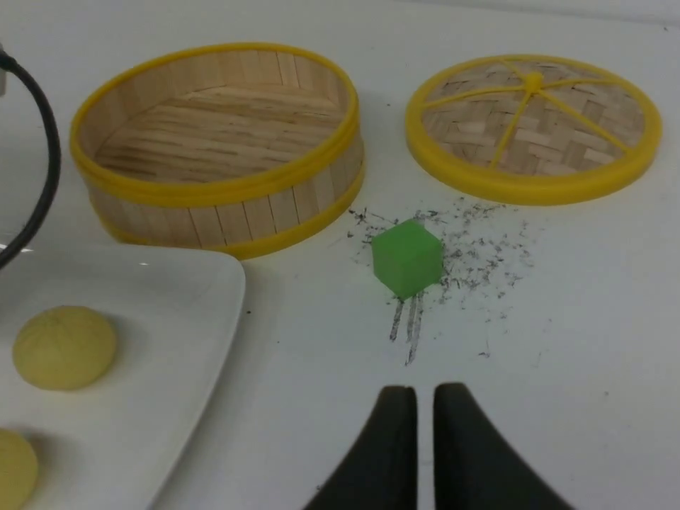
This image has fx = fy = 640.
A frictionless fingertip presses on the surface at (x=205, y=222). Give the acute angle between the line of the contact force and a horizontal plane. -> 2°
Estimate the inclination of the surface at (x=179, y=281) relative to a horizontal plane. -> 27°
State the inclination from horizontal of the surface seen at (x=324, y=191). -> 90°
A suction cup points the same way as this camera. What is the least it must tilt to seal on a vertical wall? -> 42°
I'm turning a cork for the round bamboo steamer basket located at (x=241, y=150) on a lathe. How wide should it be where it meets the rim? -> 21 cm
